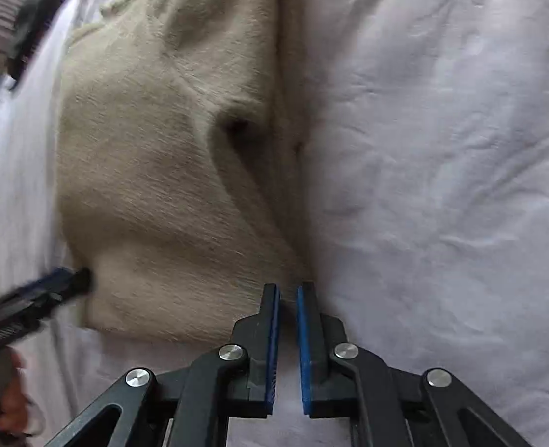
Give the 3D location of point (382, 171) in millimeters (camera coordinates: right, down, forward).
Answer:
(49, -23, 129)

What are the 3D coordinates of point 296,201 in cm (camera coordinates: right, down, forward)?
(1.1, -1.1, 14.3)

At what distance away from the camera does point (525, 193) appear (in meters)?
0.10

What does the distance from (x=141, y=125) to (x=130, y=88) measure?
0.03 meters

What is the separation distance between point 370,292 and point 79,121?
0.694 ft

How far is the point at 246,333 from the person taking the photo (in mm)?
95

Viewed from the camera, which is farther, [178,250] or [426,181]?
[178,250]

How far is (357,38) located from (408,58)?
0.101 ft

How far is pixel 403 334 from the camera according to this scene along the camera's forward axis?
0.384ft

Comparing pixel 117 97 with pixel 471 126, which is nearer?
pixel 471 126

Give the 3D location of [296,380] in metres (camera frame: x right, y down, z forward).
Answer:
(0.010, 0.080, 0.138)

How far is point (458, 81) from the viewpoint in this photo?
0.11 m

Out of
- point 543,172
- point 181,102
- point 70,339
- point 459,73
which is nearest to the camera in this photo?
point 543,172

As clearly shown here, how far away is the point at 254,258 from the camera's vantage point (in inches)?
5.40

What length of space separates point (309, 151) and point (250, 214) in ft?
0.14

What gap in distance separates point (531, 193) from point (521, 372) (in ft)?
0.26

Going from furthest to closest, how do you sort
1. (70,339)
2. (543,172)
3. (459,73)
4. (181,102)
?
(70,339) > (181,102) > (459,73) > (543,172)

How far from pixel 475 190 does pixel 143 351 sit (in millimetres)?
229

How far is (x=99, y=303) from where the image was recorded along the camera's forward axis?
18.3 cm

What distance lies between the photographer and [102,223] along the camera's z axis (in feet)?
0.55

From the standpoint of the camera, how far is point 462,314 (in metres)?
0.11

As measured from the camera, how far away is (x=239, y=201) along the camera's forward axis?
134 mm

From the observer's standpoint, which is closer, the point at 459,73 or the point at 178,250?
the point at 459,73
